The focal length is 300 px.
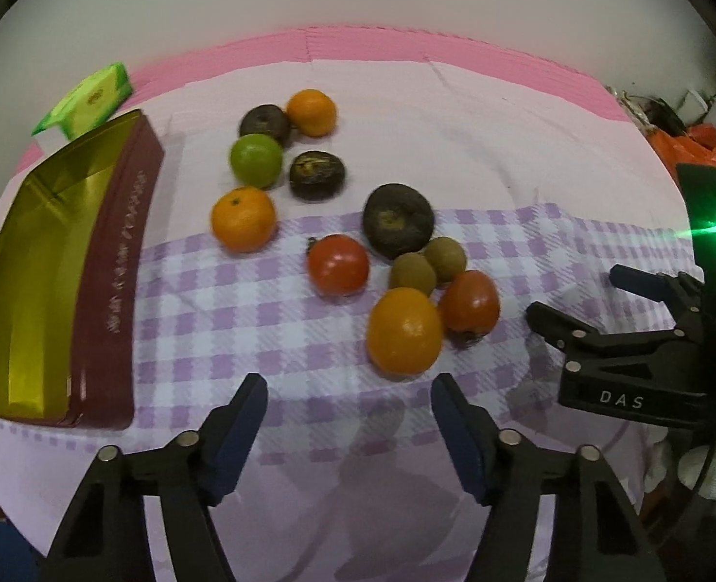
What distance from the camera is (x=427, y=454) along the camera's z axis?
0.432ft

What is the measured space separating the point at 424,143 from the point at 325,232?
0.117 meters

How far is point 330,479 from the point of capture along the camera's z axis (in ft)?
0.404

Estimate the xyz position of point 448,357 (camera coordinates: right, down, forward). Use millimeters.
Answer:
(48, 35, 151)

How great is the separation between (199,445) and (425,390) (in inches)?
4.31

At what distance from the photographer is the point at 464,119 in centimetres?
23.4

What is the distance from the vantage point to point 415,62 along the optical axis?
0.933 feet

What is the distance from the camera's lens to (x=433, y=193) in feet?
0.639

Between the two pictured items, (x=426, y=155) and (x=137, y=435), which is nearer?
(x=137, y=435)

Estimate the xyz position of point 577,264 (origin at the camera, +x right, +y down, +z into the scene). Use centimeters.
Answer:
(15.1, -1.9, 16.6)

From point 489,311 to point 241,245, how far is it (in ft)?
0.438

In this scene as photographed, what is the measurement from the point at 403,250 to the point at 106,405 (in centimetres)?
17.8

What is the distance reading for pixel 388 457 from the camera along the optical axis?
0.130 metres

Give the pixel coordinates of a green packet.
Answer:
[85, 101]

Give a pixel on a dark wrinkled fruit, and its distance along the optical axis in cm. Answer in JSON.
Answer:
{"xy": [397, 220], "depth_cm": 15.6}

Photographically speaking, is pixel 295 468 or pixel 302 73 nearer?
pixel 295 468

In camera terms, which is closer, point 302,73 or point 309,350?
point 309,350

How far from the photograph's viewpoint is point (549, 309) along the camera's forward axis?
14.3 centimetres

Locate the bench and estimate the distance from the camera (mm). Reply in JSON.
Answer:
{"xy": [450, 131], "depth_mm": 224}

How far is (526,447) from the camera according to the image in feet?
0.218

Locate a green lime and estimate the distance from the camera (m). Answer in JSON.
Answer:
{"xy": [256, 160], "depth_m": 0.164}

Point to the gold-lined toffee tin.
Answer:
(37, 272)

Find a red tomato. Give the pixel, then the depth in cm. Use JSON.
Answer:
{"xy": [469, 301], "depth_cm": 13.6}
